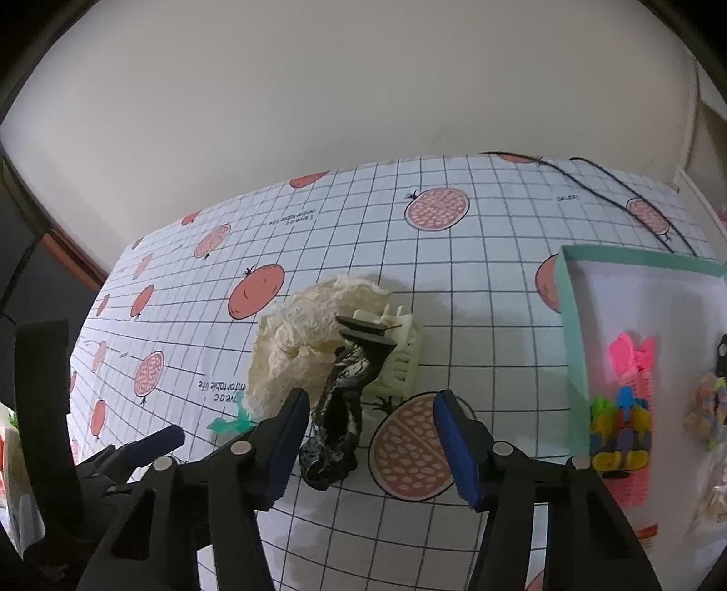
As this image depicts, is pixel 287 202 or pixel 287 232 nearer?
pixel 287 232

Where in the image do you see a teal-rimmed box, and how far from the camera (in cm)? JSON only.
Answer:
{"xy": [567, 328], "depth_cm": 15.0}

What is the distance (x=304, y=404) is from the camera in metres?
0.110

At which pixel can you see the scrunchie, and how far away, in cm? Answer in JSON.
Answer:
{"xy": [296, 345], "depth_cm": 18.0}

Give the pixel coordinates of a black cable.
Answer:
(636, 194)

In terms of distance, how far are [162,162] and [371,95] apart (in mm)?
462

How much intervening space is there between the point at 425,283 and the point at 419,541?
0.603 feet

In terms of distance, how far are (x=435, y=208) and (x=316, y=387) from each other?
0.206 meters

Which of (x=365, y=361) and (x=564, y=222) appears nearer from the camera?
(x=365, y=361)

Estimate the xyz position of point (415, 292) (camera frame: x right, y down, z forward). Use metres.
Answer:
(0.036, -0.022, 0.215)

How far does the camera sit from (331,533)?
0.139 m

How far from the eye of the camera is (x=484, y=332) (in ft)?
0.595

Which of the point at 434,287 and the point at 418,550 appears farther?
the point at 434,287

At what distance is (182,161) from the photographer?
406mm

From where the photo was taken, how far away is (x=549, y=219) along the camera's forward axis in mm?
213

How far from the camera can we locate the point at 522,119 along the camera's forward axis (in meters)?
0.277

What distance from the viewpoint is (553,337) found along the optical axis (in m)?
0.163

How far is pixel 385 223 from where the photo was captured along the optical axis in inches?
10.48

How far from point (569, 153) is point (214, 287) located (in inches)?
21.37

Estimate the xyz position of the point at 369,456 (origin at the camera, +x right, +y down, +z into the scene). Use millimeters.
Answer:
(0, 85, 161)
